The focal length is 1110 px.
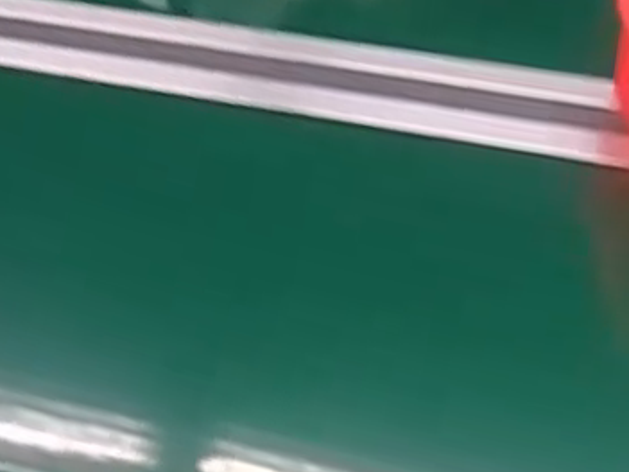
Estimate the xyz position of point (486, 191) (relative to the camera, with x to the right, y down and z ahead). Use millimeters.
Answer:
(121, -31, 780)

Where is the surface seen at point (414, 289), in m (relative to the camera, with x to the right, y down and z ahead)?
(0.071, 0.038, 0.786)

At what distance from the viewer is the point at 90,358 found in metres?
0.74

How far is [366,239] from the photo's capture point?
2.560 ft

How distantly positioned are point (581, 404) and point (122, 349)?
323 millimetres

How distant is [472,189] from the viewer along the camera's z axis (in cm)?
77.9

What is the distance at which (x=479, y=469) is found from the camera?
2.588 feet

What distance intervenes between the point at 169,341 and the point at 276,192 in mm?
125

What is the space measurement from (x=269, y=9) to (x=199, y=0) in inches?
4.80

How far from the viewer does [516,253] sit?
2.570 feet

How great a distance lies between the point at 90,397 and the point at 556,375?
324mm

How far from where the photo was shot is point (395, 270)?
0.78m

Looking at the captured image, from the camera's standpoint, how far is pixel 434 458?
787 mm

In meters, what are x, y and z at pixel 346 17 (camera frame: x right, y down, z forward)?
(0.046, -0.305, 1.563)

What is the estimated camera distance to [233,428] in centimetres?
77.0

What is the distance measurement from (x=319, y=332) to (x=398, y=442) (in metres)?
0.10

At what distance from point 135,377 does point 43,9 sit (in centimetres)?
61.9

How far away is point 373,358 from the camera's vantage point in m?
0.79
